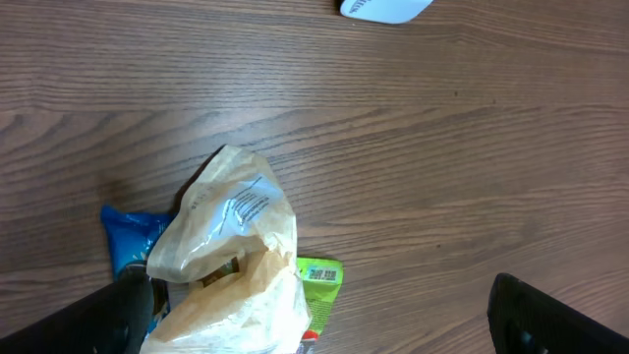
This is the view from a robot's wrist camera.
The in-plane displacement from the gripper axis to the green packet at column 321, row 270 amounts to 1 centimetre to the right and 16 centimetres down.
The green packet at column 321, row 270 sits 25 centimetres from the gripper's fingertips.
